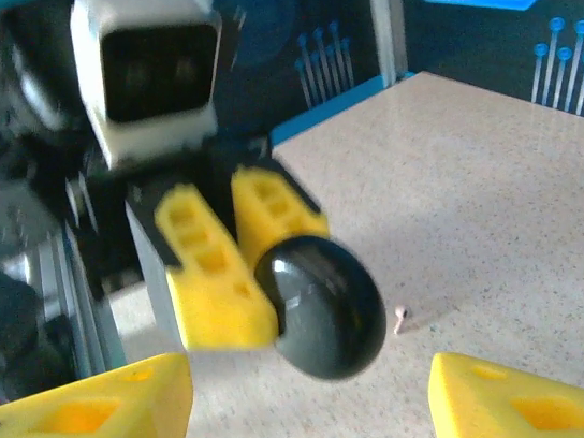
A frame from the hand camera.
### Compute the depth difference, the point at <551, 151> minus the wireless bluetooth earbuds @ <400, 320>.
15.1 centimetres

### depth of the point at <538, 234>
46.4 centimetres

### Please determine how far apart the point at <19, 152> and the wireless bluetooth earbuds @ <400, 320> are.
34.5 centimetres

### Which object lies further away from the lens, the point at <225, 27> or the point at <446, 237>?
the point at <446, 237>

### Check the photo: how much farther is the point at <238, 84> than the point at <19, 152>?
54.1 centimetres

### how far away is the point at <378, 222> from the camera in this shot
54.7 centimetres

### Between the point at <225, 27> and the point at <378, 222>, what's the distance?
41.6 centimetres

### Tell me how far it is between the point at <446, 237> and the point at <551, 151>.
22.0 centimetres

